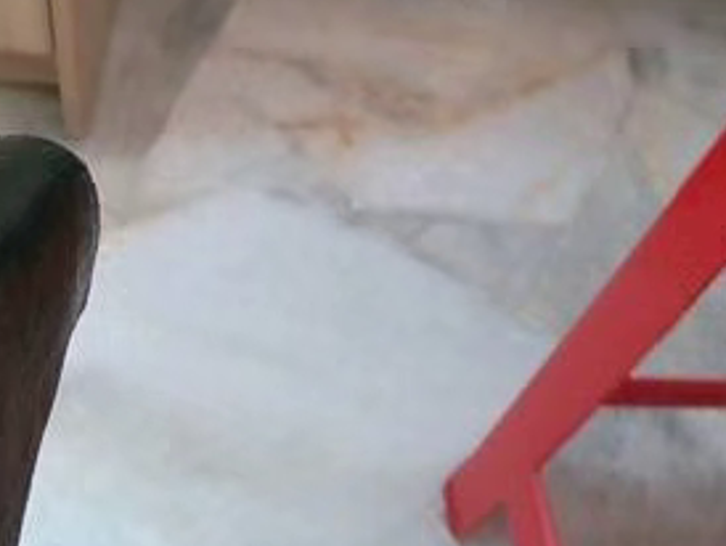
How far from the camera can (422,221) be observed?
0.868 metres

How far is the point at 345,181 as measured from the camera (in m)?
0.884

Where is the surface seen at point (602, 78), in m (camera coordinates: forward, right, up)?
(1.002, 0.225, 0.184)

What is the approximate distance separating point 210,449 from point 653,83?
55.5 centimetres

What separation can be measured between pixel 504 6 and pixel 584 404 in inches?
24.19

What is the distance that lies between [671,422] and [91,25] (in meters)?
0.540

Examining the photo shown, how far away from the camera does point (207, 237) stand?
2.721 ft

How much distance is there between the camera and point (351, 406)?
0.756 m

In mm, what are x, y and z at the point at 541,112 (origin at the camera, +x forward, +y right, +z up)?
(963, 161, 145)

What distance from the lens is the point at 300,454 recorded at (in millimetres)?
729

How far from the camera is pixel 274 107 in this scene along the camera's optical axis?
925mm

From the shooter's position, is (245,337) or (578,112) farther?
(578,112)

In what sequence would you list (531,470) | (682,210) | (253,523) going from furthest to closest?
(253,523) > (531,470) > (682,210)

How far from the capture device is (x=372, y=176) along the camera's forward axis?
0.890m

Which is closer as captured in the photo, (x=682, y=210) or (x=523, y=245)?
(x=682, y=210)

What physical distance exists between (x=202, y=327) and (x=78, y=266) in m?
0.688

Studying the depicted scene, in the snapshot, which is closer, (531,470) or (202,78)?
(531,470)

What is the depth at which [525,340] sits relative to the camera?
0.810m

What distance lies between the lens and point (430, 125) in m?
0.937

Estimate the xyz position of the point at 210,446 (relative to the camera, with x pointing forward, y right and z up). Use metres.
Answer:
(0.724, -0.101, -0.114)

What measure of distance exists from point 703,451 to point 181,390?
0.369 m

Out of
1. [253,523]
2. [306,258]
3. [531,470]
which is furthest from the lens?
[306,258]

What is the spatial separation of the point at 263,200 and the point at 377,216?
92 millimetres
